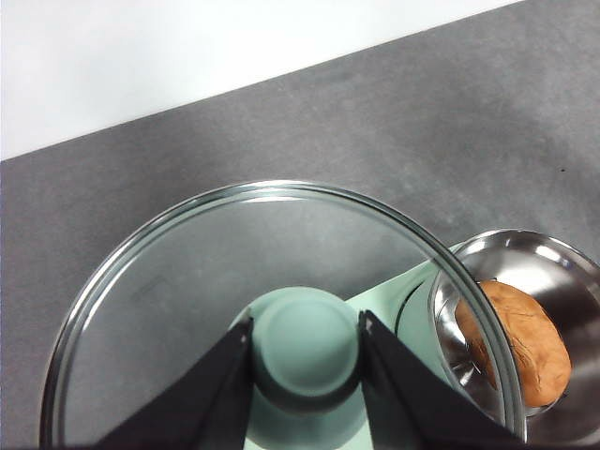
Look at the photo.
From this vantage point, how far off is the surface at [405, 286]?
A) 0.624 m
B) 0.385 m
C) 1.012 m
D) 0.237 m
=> B) 0.385 m
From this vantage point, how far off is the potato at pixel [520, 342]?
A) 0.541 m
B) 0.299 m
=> B) 0.299 m
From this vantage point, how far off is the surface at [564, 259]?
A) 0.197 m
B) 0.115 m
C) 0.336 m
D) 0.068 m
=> C) 0.336 m
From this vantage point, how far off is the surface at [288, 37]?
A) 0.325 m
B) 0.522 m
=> B) 0.522 m
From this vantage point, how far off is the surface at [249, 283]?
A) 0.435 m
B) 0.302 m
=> A) 0.435 m
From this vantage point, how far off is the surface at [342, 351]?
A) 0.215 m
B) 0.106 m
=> B) 0.106 m
